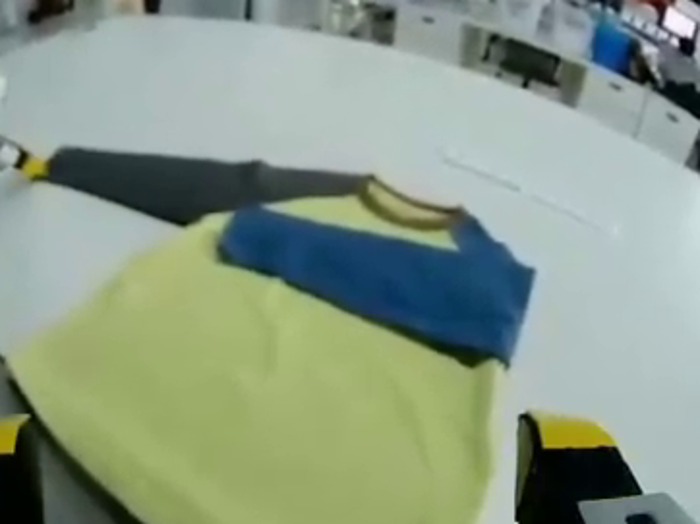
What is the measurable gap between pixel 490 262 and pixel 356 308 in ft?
0.548

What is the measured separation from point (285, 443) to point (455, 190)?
1.301 feet

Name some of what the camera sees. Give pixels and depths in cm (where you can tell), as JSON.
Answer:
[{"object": "white table", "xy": [633, 302]}, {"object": "yellow garment", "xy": [263, 399], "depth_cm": 28.3}, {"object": "blue sleeve", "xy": [391, 275], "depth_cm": 39.3}, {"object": "dark grey sleeve", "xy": [176, 182], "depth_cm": 46.5}]

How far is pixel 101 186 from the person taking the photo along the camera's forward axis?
0.440 m

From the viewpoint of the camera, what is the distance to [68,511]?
0.608 ft

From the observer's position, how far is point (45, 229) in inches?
14.64

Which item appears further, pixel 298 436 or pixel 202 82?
pixel 202 82

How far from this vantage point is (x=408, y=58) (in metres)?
1.033

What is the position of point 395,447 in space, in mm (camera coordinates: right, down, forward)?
(36, 130, 269)

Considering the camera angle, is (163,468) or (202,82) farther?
(202,82)

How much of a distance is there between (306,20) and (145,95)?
266.0 cm

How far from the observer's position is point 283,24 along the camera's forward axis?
8.628ft

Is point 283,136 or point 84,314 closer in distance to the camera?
point 84,314

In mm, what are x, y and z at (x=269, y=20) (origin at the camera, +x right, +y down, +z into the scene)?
(-506, -1705, 2496)

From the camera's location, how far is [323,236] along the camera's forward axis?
1.384 feet

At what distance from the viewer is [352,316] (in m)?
0.353

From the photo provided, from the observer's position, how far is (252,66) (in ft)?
2.757
